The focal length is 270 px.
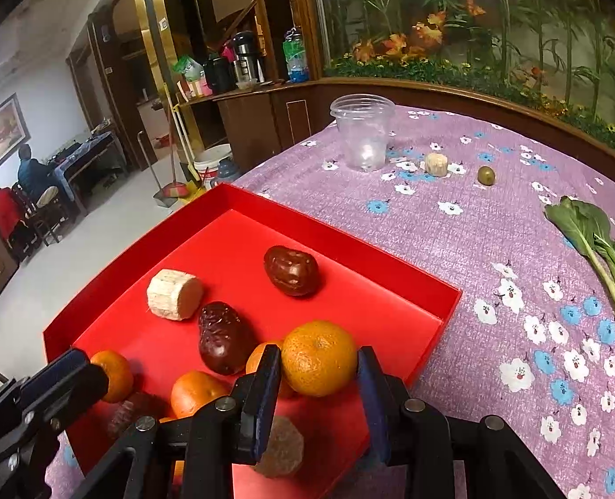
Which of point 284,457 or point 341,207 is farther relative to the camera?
point 341,207

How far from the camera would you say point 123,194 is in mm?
2538

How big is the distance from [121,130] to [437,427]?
3.881 metres

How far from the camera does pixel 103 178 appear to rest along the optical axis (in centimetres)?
296.5

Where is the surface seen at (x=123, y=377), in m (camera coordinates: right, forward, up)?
(-0.121, 0.131, -0.078)

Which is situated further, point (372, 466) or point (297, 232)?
point (297, 232)

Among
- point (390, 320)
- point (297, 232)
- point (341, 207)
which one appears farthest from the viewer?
point (341, 207)

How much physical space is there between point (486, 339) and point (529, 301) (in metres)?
0.056

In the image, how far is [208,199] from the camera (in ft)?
0.826

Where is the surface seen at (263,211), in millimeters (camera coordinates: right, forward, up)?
(-38, 237, 34)

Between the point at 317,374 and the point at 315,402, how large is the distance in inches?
1.79

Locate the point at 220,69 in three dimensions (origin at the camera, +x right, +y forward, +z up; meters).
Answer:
(-0.506, 1.276, 1.067)

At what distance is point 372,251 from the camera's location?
171 mm

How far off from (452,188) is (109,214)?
299.4cm

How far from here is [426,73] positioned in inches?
36.89

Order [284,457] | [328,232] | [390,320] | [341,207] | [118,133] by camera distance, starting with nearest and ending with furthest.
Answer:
[284,457] → [390,320] → [328,232] → [341,207] → [118,133]

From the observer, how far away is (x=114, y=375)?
0.127m

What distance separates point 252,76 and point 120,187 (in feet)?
7.938

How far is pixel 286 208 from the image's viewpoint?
21.1 centimetres

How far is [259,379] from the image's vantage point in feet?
0.292

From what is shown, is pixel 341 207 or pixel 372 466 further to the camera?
pixel 341 207

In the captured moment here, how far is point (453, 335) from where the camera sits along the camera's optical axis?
152mm

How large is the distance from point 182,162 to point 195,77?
0.818 metres
